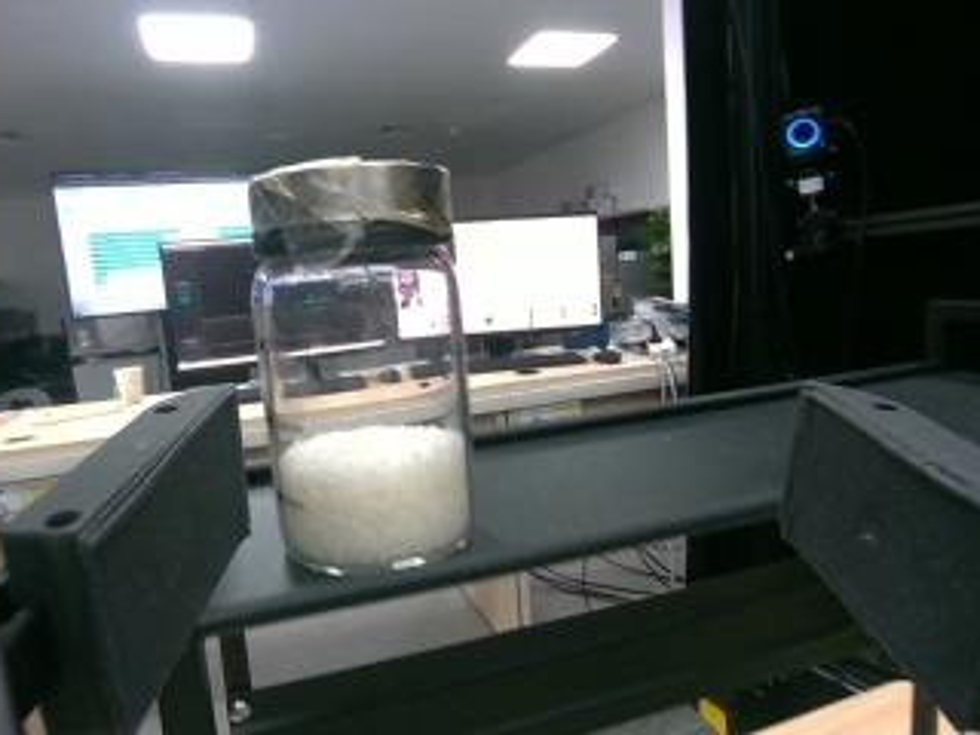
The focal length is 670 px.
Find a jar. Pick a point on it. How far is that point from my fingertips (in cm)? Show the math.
Where the fingertips would meet: pixel (517, 413), depth: about 11.4 cm
Jar: pixel (365, 375), depth: about 15.8 cm
Forward = object depth - fingertip depth = 15.8 - 11.4 = 4.4 cm
Right of the fingertips: about -3.2 cm
Down from the fingertips: about -0.6 cm
Distance = sqrt(forward^2 + right^2 + down^2) = sqrt(4.4^2 + (-3.2)^2 + (-0.6)^2) = 5.5 cm
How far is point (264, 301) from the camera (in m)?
0.163
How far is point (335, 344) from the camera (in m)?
0.157
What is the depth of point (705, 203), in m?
1.236
